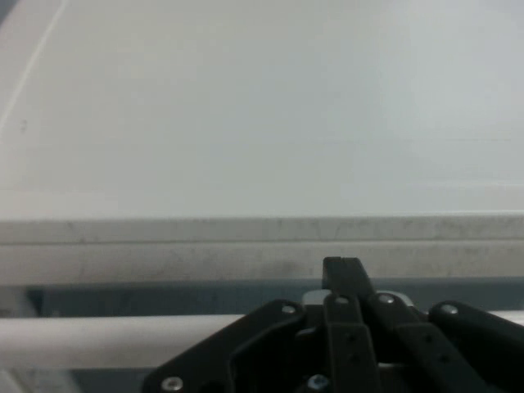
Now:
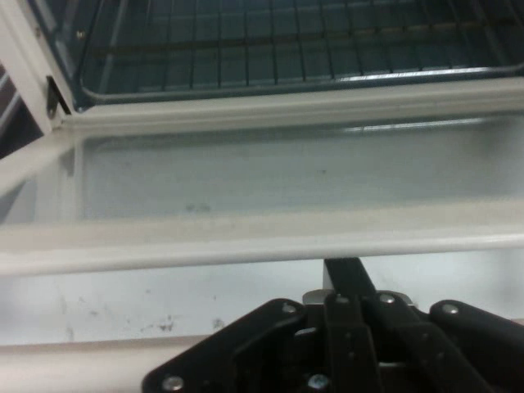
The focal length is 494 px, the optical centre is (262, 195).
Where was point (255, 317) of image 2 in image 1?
on the gripper
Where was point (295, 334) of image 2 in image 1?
moved
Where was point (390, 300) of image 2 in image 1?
on the gripper
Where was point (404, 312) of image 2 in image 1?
on the gripper
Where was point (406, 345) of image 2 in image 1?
on the gripper
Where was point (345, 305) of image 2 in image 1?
on the gripper
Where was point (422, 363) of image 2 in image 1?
on the gripper
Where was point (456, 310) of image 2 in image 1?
on the gripper
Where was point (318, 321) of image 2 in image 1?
on the gripper
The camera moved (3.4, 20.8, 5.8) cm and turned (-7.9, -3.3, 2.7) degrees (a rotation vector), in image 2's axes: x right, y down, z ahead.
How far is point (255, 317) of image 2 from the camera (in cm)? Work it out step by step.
Match in image 1: it moves with the camera, so can't triangulate
Depth by eye ≈ 12.8 cm
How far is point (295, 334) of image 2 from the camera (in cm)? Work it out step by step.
Match in image 1: it moved, so can't triangulate
Depth by eye ≈ 13.0 cm
